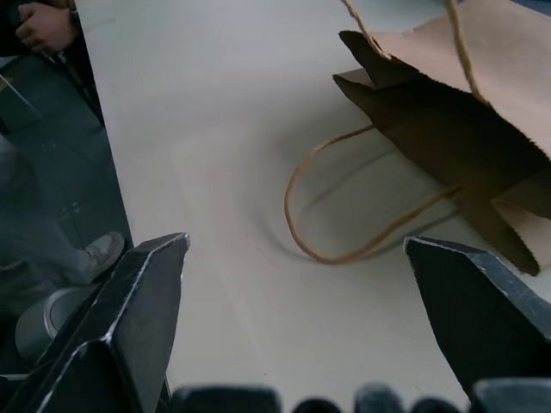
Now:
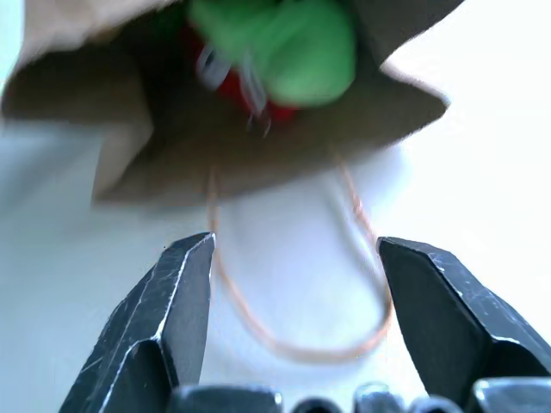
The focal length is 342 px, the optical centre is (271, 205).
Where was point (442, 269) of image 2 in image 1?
on the gripper
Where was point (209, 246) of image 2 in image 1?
on the gripper
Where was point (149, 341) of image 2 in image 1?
on the gripper
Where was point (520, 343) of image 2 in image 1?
on the gripper
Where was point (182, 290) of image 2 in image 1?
on the gripper
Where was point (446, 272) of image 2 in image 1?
on the gripper
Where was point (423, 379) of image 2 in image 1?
on the gripper
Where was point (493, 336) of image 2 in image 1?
on the gripper
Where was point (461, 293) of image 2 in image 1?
on the gripper
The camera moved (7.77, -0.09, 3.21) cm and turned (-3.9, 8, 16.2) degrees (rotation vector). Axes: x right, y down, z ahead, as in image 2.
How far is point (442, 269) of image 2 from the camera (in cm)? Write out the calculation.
Match in image 1: it moves with the camera, so can't triangulate
Depth by eye ≈ 7.2 cm
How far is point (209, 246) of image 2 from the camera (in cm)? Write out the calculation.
Match in image 1: it moves with the camera, so can't triangulate
Depth by eye ≈ 9.4 cm
